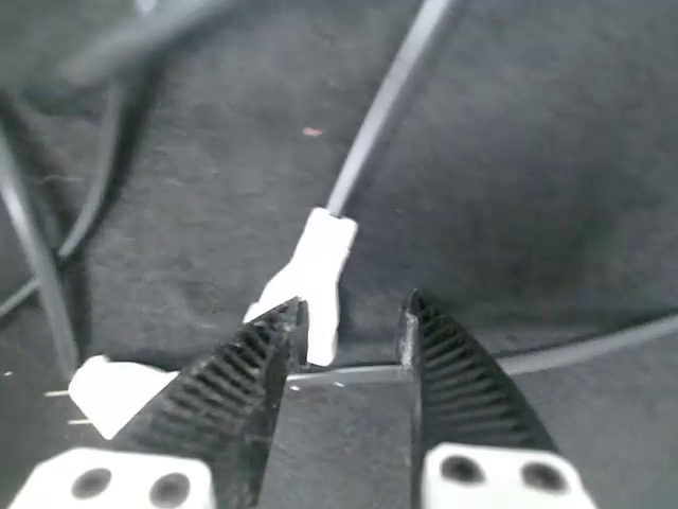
Please estimate how far pixel x=324, y=462 lies from the small white two-prong plug at x=317, y=269. [m] No need to be exact.
The distance from pixel x=324, y=462 to the small white two-prong plug at x=317, y=269 is 0.08m.
Please estimate how far pixel x=366, y=30 lies from pixel x=629, y=164. [m] No need to be exact.
The distance from pixel x=366, y=30 to pixel x=629, y=164 is 0.06m.
Please estimate how far pixel x=231, y=49 lies from pixel x=455, y=418. [m] No need to be exact.
The distance from pixel x=231, y=49 to pixel x=455, y=418 is 0.08m.
